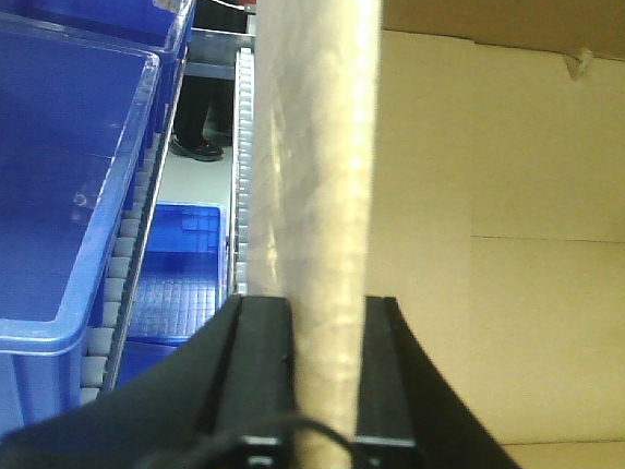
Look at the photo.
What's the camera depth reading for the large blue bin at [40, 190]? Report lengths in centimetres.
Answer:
Depth: 69.4 centimetres.
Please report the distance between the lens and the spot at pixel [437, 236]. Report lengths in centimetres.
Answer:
I'd say 33.8 centimetres.
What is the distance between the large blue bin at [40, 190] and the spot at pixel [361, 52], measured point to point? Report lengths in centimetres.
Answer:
Looks like 71.0 centimetres.
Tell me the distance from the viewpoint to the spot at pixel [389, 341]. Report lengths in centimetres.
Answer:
Approximately 9.7 centimetres.
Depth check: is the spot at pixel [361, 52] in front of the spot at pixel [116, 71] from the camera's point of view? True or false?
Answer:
True
